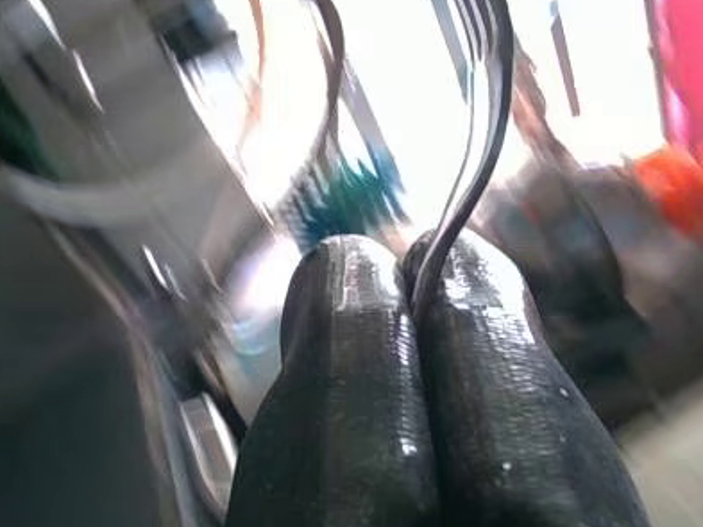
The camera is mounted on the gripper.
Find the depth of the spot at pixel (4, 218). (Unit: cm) Somewhere near 48.0 cm.
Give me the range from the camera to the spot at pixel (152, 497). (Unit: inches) It's 17.1 in away.
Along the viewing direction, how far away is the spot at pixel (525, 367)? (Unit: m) It's 0.066 m away.
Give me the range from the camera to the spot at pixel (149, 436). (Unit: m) Around 0.468 m.
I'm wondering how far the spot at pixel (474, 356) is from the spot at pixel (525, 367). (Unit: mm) Roughly 5 mm.
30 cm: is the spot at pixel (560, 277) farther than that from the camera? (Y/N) Y.
